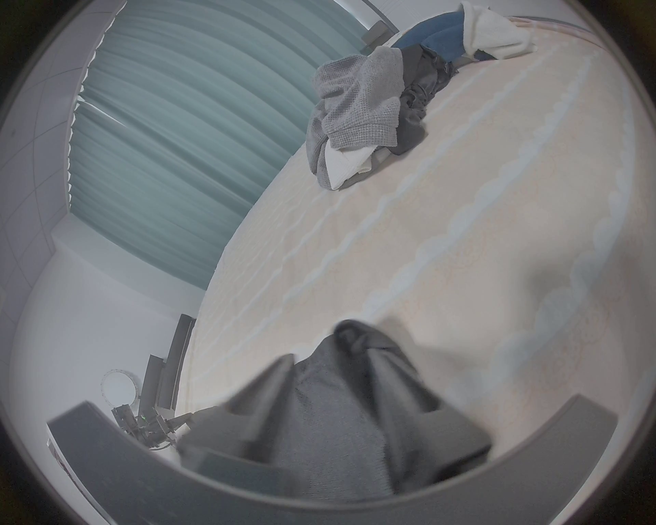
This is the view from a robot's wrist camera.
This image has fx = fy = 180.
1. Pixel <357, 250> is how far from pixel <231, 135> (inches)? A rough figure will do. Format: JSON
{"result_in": 59}
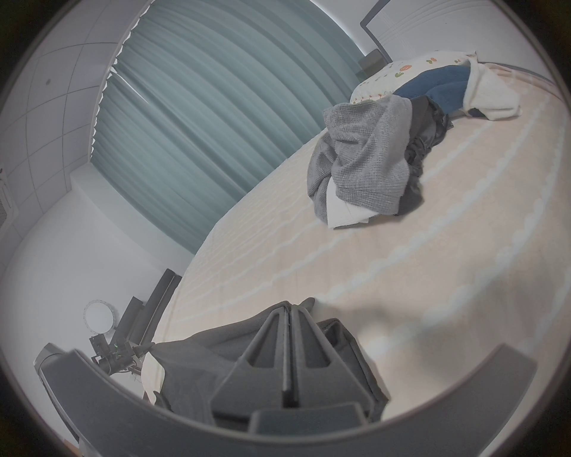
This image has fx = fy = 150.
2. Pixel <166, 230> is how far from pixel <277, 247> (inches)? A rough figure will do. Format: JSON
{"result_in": 101}
